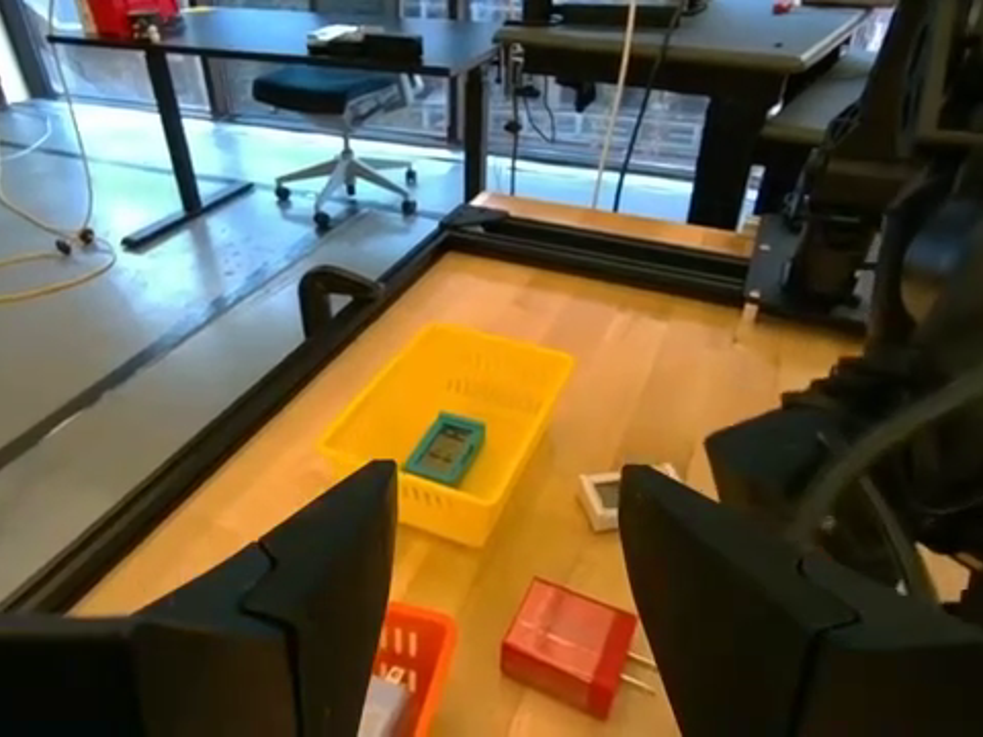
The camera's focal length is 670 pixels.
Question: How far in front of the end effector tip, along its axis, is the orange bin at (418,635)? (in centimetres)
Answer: ~14.0 centimetres

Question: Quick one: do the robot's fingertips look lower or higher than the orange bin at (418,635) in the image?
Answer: higher

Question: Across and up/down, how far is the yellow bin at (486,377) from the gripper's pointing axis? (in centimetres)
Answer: 1.9 centimetres to the right and 11.2 centimetres down

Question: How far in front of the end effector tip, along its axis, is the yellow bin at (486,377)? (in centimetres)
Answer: ~36.1 centimetres

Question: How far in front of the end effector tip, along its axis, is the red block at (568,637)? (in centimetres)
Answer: ~15.9 centimetres

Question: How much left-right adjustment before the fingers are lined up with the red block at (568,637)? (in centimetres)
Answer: 4.9 centimetres to the right

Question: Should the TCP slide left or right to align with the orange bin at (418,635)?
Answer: left

